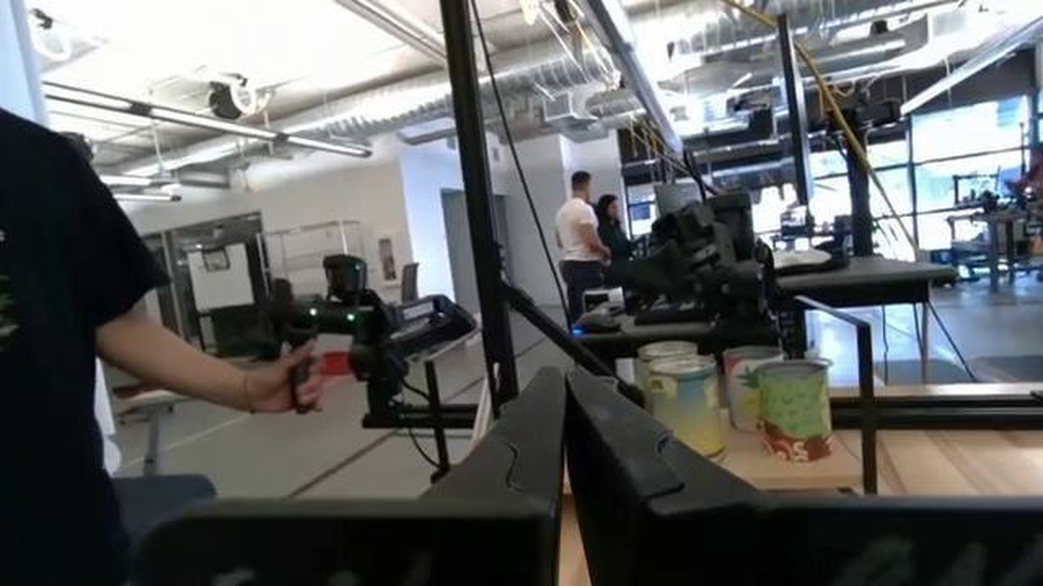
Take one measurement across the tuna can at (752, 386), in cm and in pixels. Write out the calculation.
True span ≈ 9.7 cm
Endpoints: (752, 347), (752, 432)
Apparent span = 432 − 347 = 85 px
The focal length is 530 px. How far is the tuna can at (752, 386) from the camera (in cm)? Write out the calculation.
Depth = focal length × true span ÷ apparent span = 530 × 9.7 ÷ 85 = 60.5 cm
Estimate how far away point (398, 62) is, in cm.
472.5
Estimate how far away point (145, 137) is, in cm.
514.6
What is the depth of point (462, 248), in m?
5.874
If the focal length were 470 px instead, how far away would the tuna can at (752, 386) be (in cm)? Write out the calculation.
Depth = focal length × true span ÷ apparent span = 470 × 9.7 ÷ 85 = 53.6 cm
